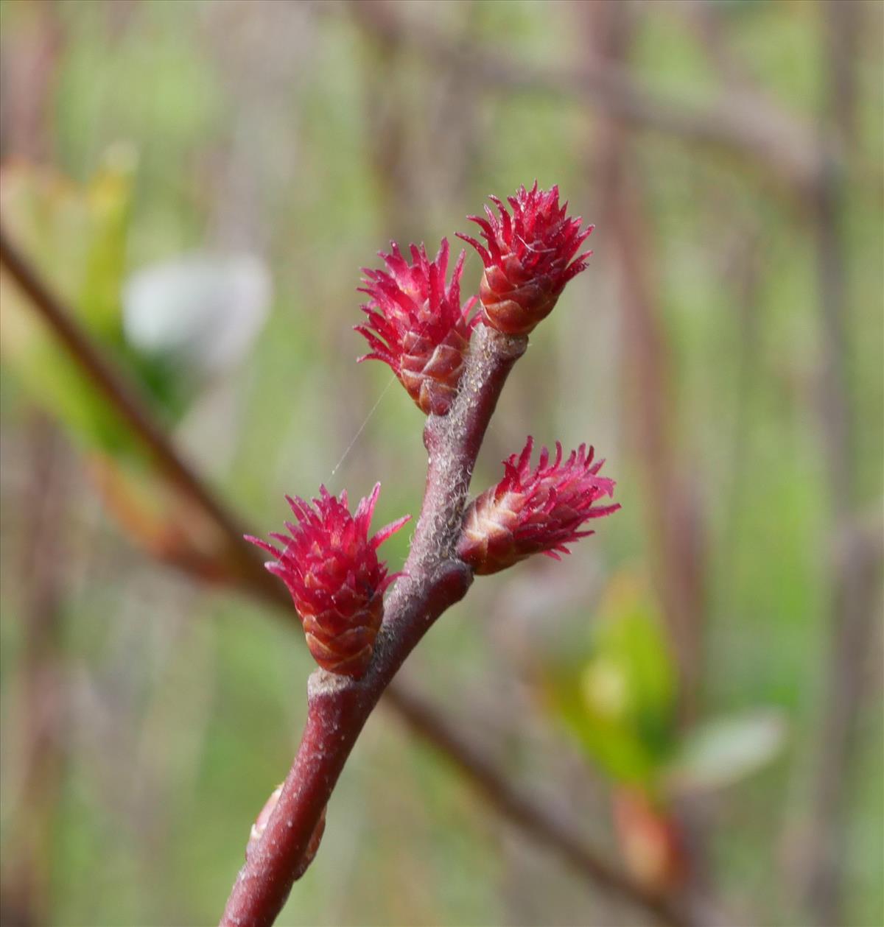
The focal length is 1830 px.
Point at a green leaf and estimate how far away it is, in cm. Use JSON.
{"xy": [619, 687], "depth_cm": 10.6}
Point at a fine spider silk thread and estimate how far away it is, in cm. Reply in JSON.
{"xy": [362, 425], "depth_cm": 8.4}
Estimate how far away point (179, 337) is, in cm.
9.3
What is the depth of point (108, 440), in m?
0.087
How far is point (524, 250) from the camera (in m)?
0.055
